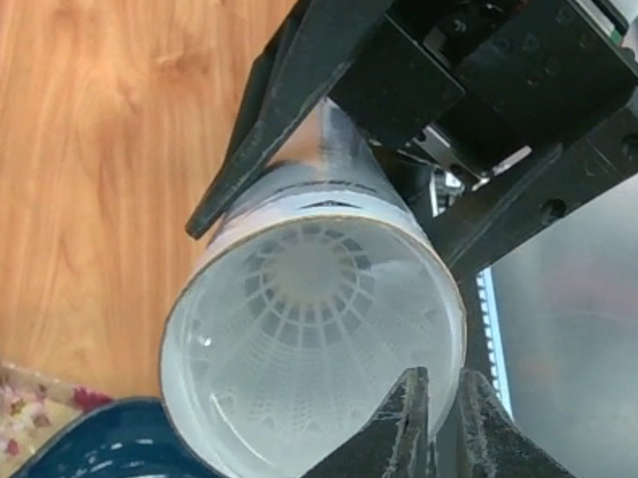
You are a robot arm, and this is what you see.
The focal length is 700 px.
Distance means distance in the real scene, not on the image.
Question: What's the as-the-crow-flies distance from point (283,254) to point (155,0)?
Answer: About 51 cm.

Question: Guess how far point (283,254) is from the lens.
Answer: 17 cm from the camera.

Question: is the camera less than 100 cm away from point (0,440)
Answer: Yep

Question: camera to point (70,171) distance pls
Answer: 54 cm, roughly.

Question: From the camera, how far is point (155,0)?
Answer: Somewhere near 62 cm.

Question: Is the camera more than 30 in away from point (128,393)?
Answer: Nope

